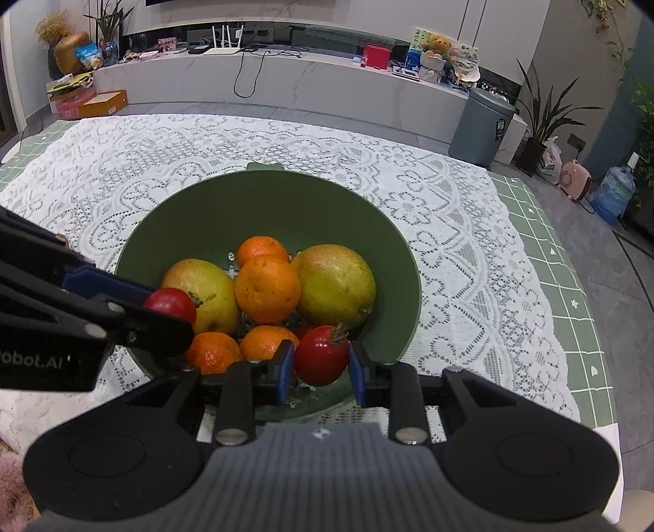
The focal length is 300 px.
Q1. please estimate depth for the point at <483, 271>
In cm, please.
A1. That's 32.5 centimetres.

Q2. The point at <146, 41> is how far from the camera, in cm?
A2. About 145.0 centimetres.

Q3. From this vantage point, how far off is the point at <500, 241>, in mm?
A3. It's about 369 millimetres away.

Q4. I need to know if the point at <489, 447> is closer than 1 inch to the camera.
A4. no

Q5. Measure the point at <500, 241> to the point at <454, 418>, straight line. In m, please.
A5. I'd say 0.378 metres.

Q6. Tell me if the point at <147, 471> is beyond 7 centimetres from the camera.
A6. no

